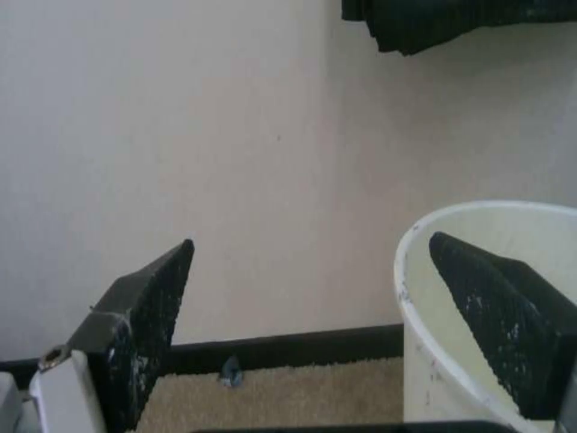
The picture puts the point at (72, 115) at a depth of 0.396 m.
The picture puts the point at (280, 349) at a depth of 0.552 m.
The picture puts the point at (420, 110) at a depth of 0.404 m.
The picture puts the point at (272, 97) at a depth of 0.394 m.
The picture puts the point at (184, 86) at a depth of 0.382 m.
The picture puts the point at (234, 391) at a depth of 0.520 m.
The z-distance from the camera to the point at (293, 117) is 0.404 m.
